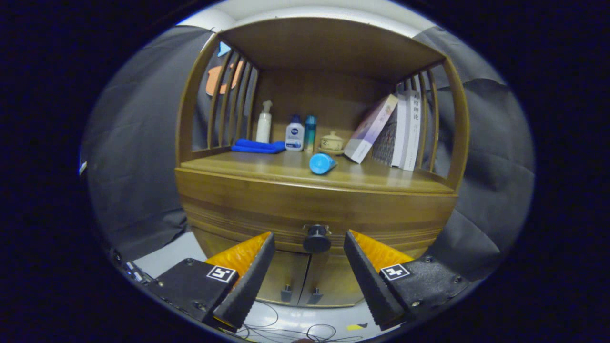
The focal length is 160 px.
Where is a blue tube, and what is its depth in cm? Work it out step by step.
Pixel: (322, 163)
Endpoints: (312, 172), (329, 155)
Size in pixels = √((329 - 312)² + (172 - 155)²) = 24 px
True size ≈ 3.7 cm
Distance = focal length × true size / size in pixels = 160 × 3.7 / 24 = 24.7 cm
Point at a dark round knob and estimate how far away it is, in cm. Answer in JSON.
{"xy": [317, 239], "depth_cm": 18.4}
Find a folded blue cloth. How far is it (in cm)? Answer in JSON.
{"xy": [257, 146], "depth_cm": 40.5}
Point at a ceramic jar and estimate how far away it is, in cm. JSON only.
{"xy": [331, 142], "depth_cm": 45.8}
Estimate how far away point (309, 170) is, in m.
0.262
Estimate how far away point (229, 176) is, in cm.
20.7
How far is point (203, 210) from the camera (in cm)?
22.8
